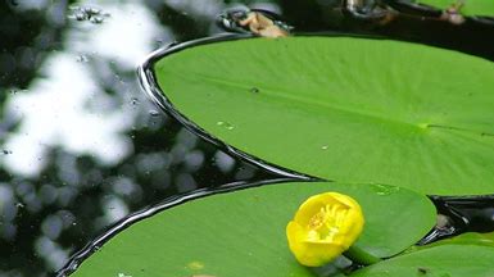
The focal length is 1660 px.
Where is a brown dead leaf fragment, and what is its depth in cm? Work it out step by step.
Pixel: (262, 26)
Edge pixels: (239, 21), (288, 35)
Apparent size = √((288 − 239)² + (35 − 21)²) = 51 px
Physical size ≈ 3.8 cm
Depth = focal length × physical size / apparent size = 1660 × 3.8 / 51 = 123.7 cm
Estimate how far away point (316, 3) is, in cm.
130.7
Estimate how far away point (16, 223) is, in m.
1.020
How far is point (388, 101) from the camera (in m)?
1.135
